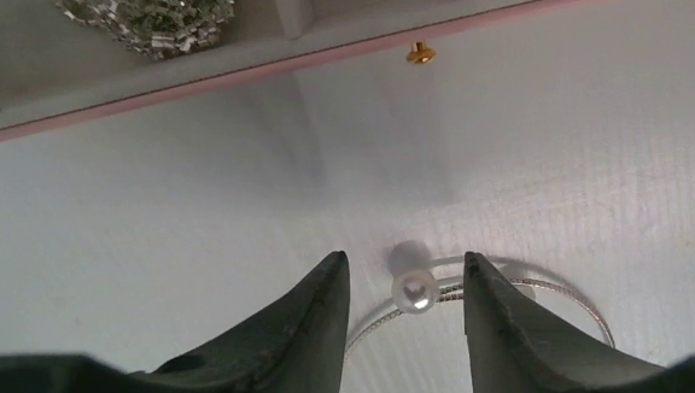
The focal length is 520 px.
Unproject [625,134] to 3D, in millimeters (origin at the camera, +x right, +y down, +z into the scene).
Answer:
(84, -19, 147)

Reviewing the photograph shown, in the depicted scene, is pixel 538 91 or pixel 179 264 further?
pixel 179 264

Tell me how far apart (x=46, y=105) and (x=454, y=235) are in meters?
0.116

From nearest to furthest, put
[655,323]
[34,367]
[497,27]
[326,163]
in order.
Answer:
[34,367], [497,27], [326,163], [655,323]

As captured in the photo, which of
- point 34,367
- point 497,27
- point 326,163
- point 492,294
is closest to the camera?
point 34,367

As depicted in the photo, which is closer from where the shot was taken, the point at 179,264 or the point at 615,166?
the point at 615,166

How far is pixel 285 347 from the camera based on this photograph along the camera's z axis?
0.271 ft

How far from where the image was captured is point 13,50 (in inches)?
5.43

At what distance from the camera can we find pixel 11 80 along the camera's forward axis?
0.139m

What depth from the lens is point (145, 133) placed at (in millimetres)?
158

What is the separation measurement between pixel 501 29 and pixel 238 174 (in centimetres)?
8.7

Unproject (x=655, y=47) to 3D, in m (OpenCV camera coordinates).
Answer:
(0.086, -0.042, 0.136)

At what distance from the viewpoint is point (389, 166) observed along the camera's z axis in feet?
0.516

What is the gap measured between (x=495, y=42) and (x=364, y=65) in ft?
0.119

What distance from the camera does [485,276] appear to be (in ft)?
0.377

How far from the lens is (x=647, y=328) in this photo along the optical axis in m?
0.180

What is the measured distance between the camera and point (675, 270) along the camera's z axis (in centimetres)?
16.8

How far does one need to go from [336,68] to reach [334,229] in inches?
2.03

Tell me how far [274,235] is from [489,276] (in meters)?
0.078

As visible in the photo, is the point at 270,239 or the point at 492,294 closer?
the point at 492,294

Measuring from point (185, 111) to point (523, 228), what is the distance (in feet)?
0.357

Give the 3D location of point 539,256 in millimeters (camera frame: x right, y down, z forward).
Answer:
(65, 20, 168)

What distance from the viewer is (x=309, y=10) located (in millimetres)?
128
